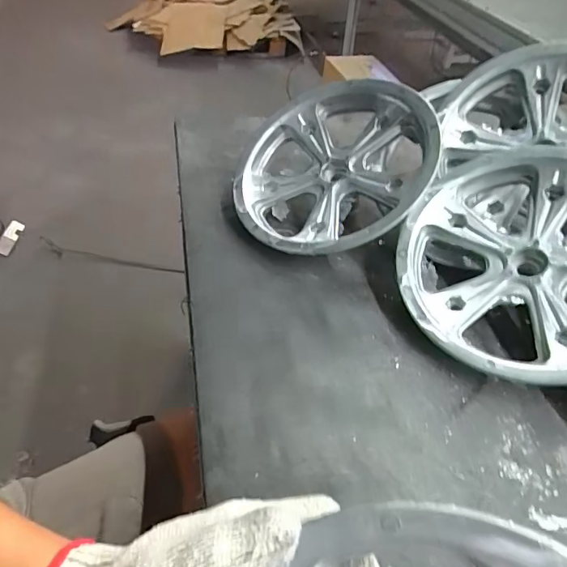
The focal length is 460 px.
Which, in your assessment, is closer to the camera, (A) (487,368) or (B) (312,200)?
(A) (487,368)

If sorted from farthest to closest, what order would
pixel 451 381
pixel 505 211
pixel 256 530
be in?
pixel 505 211 → pixel 451 381 → pixel 256 530

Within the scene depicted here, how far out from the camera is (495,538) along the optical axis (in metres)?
0.172

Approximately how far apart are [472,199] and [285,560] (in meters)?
0.398

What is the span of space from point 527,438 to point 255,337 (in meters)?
0.222

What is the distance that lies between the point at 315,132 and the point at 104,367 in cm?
100.6

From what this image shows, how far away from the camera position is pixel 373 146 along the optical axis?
0.477 m

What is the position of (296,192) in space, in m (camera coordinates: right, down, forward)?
(0.014, -0.098, 0.493)

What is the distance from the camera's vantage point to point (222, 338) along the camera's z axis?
1.271ft

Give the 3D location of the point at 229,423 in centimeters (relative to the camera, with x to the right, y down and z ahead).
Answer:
(-4.0, 10.3, 33.6)

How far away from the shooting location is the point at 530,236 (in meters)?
0.399

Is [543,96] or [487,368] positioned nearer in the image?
[487,368]

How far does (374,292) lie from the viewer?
17.30 inches

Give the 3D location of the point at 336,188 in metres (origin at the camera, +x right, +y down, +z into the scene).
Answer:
(0.054, -0.098, 0.470)

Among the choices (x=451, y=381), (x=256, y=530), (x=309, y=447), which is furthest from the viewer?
(x=451, y=381)

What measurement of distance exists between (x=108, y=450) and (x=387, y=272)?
0.318 meters

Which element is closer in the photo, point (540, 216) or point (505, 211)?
point (540, 216)

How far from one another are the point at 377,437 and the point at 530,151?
0.945ft

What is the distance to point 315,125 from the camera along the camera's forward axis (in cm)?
51.5

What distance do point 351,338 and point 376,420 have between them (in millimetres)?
75

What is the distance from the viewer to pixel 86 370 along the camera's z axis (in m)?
1.260

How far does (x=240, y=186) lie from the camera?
1.623 feet

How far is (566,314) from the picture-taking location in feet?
1.206
